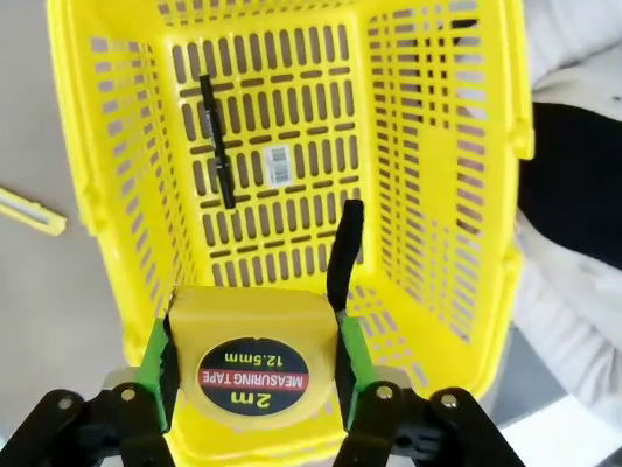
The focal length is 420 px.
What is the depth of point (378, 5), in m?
0.315
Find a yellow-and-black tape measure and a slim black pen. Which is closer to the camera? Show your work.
Yellow-and-black tape measure: at (253, 366), depth ≈ 12.7 cm
Slim black pen: at (217, 144), depth ≈ 37.6 cm
Compare the depths: 12.7 < 37.6
Answer: yellow-and-black tape measure
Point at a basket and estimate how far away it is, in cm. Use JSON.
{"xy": [111, 160], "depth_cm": 21.8}
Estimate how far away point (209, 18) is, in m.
0.323
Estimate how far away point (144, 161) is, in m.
0.278
